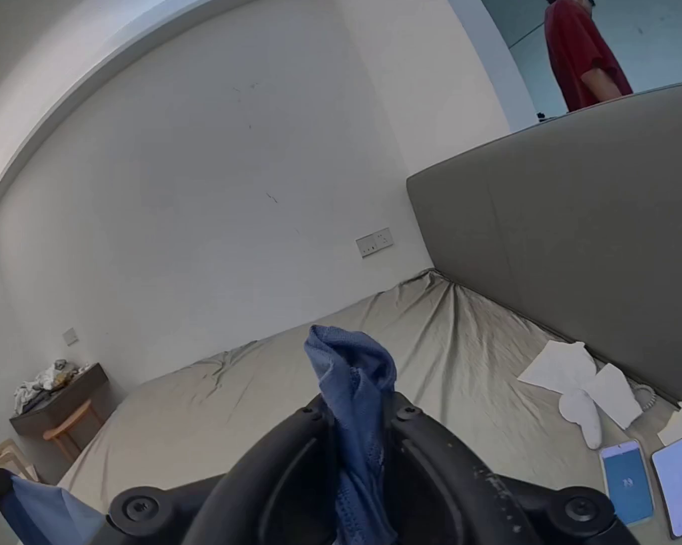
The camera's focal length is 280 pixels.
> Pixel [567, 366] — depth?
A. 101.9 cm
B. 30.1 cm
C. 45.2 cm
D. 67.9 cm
C. 45.2 cm
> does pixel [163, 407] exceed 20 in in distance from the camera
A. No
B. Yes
B. Yes
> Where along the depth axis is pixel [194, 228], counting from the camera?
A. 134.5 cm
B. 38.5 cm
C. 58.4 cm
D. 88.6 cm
A. 134.5 cm
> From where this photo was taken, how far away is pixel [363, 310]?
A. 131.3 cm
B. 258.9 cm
A. 131.3 cm
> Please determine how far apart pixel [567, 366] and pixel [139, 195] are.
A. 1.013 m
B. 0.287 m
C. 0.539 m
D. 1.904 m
D. 1.904 m
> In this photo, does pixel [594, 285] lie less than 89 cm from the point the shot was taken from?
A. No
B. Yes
B. Yes
